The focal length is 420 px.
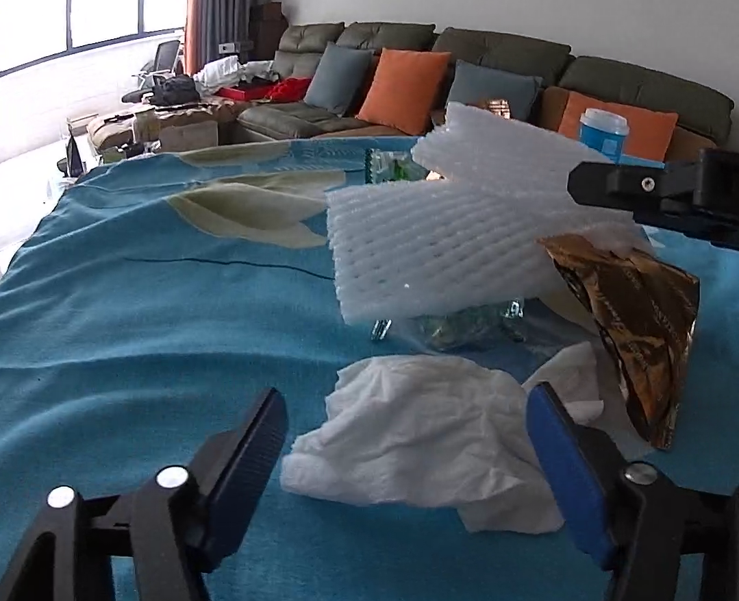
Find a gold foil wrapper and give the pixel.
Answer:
(642, 347)

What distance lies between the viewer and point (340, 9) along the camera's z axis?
2441 millimetres

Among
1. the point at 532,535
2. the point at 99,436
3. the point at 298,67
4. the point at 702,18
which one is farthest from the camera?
the point at 298,67

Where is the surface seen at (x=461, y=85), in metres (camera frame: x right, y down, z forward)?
(0.362, -0.868, 1.519)

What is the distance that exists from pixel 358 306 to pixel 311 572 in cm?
9.4

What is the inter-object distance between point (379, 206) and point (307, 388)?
0.081 m

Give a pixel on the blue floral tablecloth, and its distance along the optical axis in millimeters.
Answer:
(129, 354), 165 millimeters

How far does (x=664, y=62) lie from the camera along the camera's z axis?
1.158m

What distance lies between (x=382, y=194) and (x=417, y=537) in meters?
0.139

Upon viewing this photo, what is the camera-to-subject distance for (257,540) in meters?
0.111

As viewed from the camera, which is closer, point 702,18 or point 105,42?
point 702,18

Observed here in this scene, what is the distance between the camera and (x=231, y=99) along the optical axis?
2.290 metres

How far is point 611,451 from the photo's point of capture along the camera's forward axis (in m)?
0.077

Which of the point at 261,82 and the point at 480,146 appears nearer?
the point at 480,146

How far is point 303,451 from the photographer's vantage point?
0.132m

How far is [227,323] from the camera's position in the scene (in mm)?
193

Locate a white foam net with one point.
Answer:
(437,251)

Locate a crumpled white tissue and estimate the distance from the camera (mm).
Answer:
(423,443), 129 mm

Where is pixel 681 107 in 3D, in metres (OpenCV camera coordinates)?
(1.074, -0.665, 1.053)

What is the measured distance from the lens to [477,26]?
1747mm

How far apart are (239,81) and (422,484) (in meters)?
2.988
